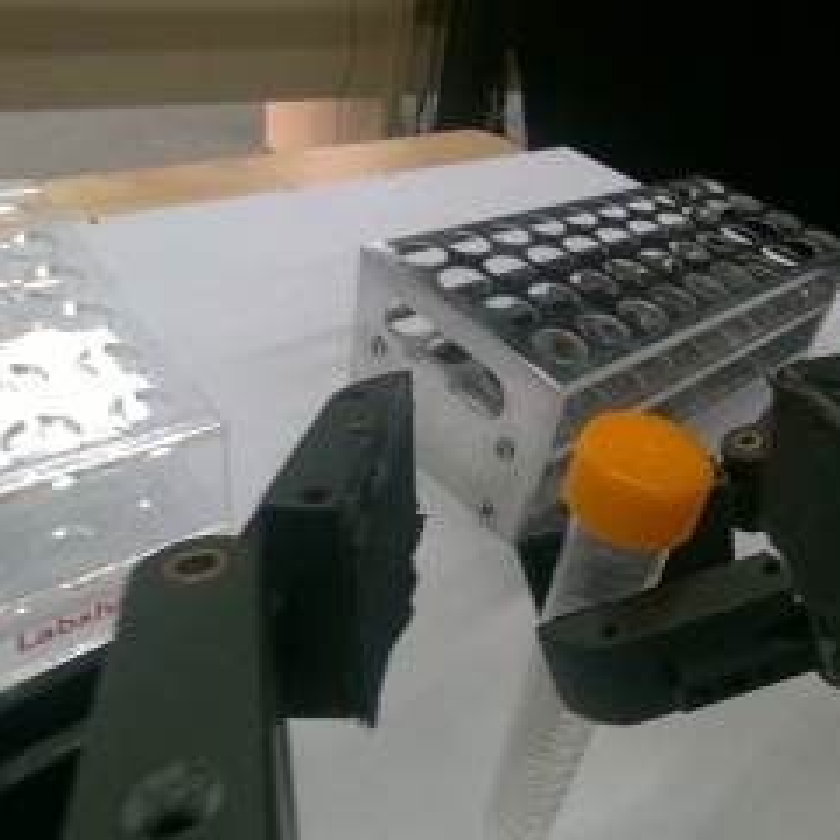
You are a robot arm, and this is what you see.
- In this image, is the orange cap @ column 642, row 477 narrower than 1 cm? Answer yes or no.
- No
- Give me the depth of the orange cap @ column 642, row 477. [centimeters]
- Around 12.0 cm
